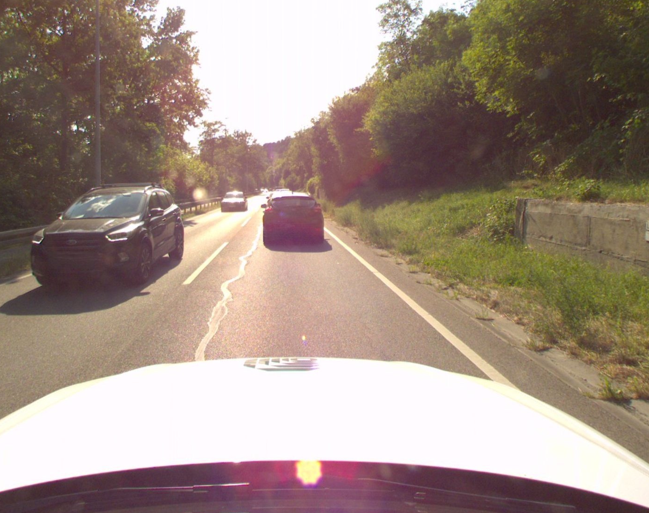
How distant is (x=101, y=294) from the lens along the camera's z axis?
22.2 ft

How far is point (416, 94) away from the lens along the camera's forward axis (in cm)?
2041

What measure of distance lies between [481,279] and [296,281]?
2.88 meters

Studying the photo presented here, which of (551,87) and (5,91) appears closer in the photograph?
(551,87)

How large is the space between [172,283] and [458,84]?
15626 millimetres

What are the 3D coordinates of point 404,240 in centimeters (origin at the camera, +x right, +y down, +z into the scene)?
(179, -41, 1084)

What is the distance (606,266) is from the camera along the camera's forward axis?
6968 millimetres

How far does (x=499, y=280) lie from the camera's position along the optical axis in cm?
745

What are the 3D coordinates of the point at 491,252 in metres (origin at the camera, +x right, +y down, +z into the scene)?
(3.17, -0.13, 9.26)

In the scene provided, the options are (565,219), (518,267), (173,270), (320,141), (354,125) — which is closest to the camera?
(518,267)

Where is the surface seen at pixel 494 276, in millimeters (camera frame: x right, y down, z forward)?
(2268, 229, 6565)

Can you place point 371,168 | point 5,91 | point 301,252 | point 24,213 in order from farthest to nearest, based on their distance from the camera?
point 371,168 → point 5,91 → point 24,213 → point 301,252

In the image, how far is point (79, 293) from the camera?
666 centimetres

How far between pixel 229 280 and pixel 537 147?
9980mm

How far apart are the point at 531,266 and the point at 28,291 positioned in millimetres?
7652

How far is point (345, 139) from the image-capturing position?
29.2m

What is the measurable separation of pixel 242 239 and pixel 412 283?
7676 mm

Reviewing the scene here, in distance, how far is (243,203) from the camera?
111 ft

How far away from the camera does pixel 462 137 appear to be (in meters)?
19.5

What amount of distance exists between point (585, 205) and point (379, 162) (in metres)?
19.0

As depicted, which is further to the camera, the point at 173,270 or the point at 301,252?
the point at 301,252

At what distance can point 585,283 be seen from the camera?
6.25 m
